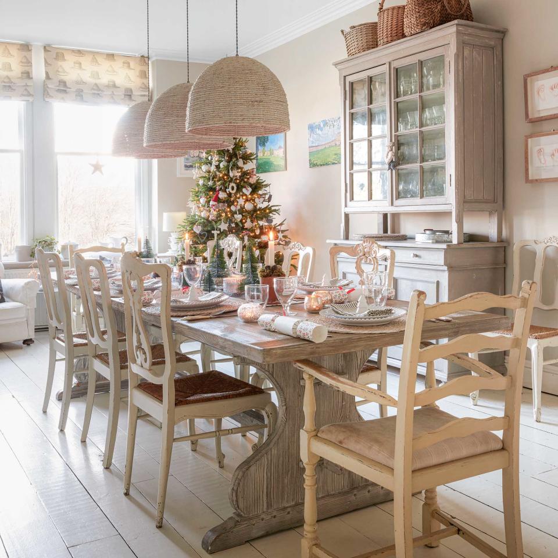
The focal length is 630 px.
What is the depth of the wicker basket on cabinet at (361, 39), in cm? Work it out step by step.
Opposite edges: (341, 33), (377, 23)
True span ≈ 27.5 cm
Apparent span = sqrt((377 - 341)^2 + (33 - 23)^2) = 37 px
Distance from the camera = focal length * true span / apparent span = 630 * 27.5 / 37 = 468.2 cm
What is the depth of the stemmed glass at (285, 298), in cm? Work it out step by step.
Opposite edges: (285, 276), (285, 315)
True span ≈ 13.9 cm
Apparent span = 315 - 276 = 39 px
Distance from the camera = focal length * true span / apparent span = 630 * 13.9 / 39 = 224.5 cm
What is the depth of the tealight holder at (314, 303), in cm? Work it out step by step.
Opposite edges: (314, 292), (314, 313)
True span ≈ 8.2 cm
Apparent span = 313 - 292 = 21 px
Distance from the camera = focal length * true span / apparent span = 630 * 8.2 / 21 = 246.0 cm
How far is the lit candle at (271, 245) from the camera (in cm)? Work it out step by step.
Opposite edges: (270, 229), (270, 266)
True span ≈ 16.6 cm
Apparent span = 266 - 229 = 37 px
Distance from the camera = focal length * true span / apparent span = 630 * 16.6 / 37 = 282.6 cm
